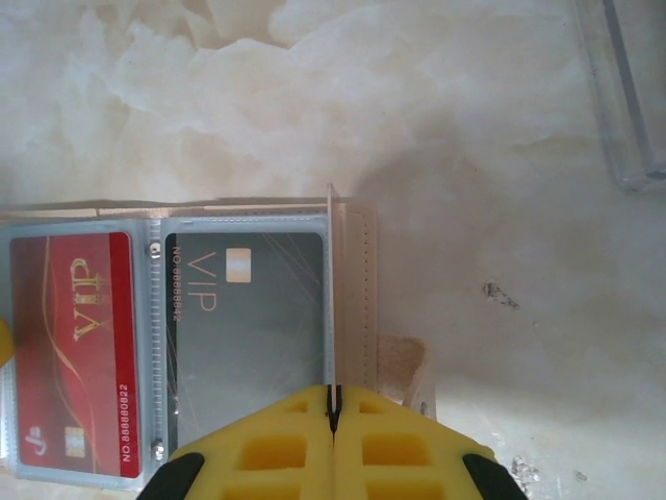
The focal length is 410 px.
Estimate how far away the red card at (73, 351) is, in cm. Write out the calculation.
Actual span ~ 8.6 cm
Opposite edges: (69, 235), (79, 470)
Span in the image = sqrt((79 - 69)**2 + (470 - 235)**2) = 235 px
Distance from the camera = focal length * actual span / span in the image = 410 * 8.6 / 235 = 15.0 cm
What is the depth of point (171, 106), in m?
0.147
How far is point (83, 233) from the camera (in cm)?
14.4
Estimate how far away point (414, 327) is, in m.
0.130
